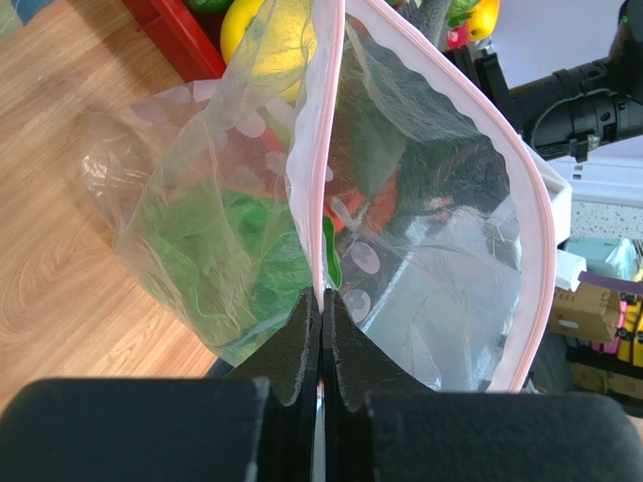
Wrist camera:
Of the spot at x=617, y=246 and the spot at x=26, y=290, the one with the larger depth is the spot at x=617, y=246.
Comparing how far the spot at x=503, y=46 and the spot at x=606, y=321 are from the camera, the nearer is the spot at x=503, y=46.
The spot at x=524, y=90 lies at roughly 29 centimeters from the camera.
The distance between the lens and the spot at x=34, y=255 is 32 centimeters.
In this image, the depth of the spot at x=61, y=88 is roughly 32 centimeters.
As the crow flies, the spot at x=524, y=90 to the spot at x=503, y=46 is 56 centimeters.
